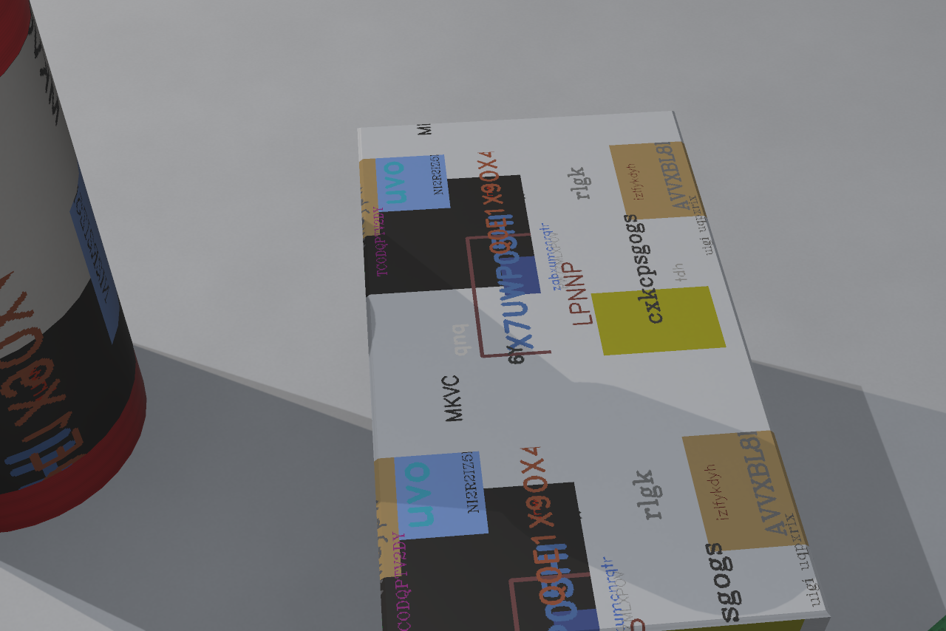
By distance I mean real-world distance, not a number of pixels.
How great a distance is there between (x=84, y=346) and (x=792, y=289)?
18.9cm

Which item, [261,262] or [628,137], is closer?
[628,137]

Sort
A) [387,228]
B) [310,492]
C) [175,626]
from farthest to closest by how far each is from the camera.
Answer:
1. [310,492]
2. [175,626]
3. [387,228]

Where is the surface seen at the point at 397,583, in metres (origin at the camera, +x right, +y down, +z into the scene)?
(-0.012, 0.043, 0.202)

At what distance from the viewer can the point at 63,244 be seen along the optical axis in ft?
0.844

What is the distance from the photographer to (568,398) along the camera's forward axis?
0.745ft

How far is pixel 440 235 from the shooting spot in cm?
25.5

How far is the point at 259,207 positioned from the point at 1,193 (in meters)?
0.138

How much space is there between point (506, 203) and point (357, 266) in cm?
10.2

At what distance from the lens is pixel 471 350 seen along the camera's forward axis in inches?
9.23

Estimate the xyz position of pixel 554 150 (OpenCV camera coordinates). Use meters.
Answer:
(0.018, -0.036, 0.272)

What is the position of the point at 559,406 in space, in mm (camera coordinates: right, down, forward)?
(16, 16, 226)

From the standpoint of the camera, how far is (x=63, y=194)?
25.4 cm

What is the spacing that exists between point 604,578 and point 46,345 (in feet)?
0.431

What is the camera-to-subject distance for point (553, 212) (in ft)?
0.850

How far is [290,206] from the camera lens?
0.370m

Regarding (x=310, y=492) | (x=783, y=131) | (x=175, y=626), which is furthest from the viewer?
(x=783, y=131)

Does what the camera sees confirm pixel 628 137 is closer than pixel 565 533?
No

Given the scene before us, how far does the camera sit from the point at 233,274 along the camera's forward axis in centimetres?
35.2

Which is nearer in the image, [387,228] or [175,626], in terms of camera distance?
[387,228]

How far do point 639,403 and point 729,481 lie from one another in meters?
0.022

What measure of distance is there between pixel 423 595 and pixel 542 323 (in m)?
0.061

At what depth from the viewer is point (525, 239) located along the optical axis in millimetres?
254
